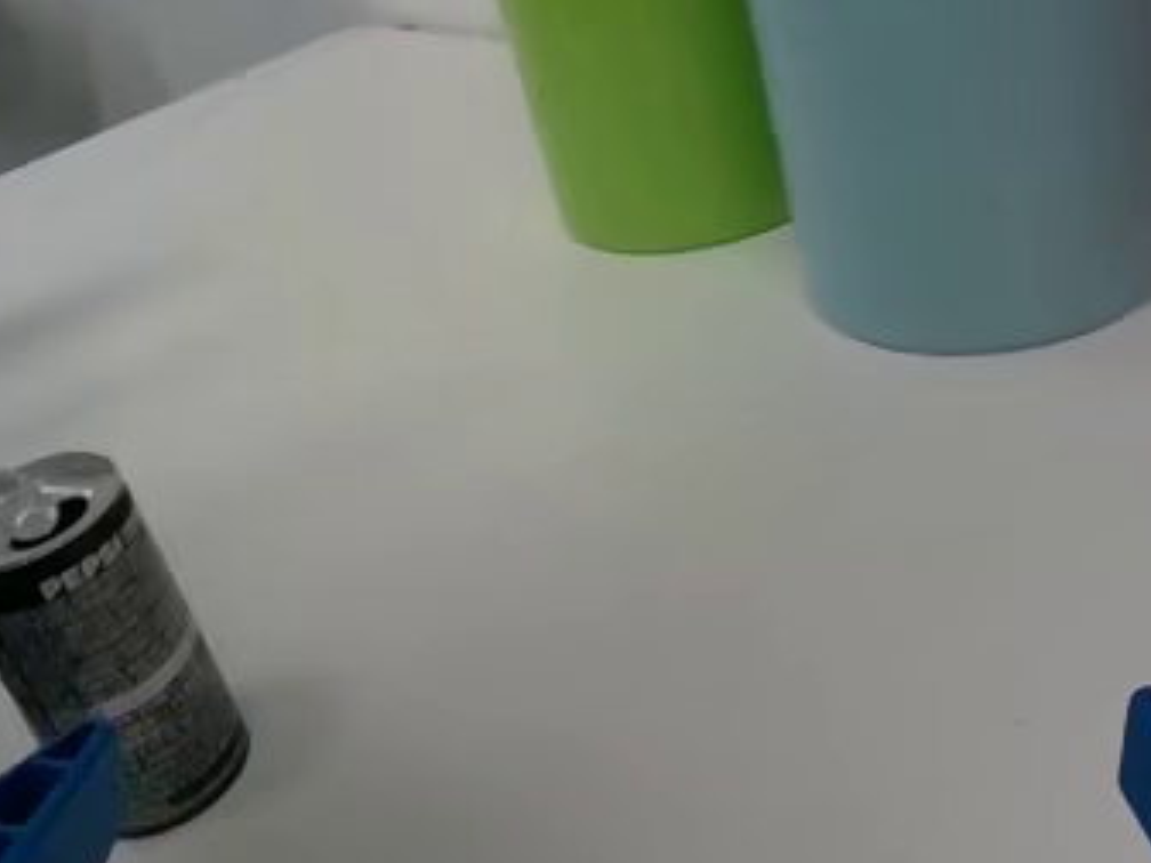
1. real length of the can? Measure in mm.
A ruler laid along the can would read about 112 mm.
